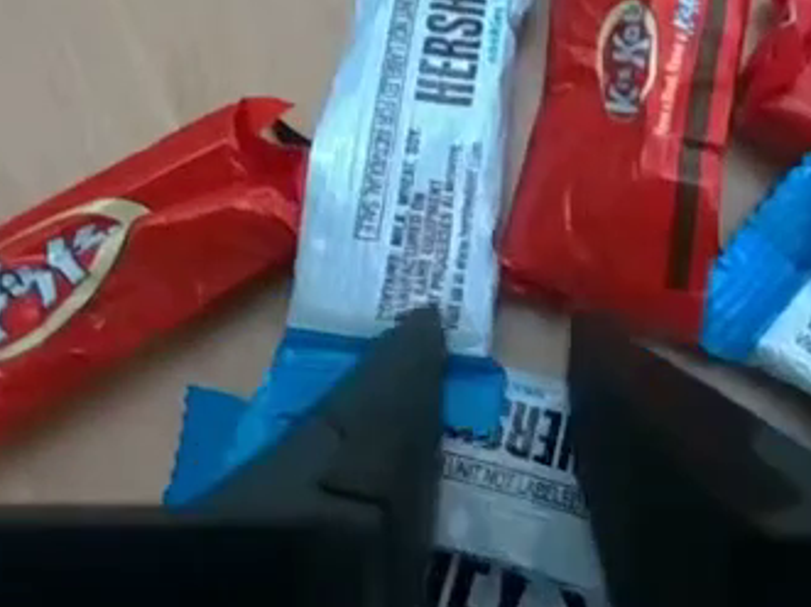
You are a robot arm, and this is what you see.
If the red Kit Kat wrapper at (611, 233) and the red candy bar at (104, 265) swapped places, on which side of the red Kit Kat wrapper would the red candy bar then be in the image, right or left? right
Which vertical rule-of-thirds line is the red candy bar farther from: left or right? right
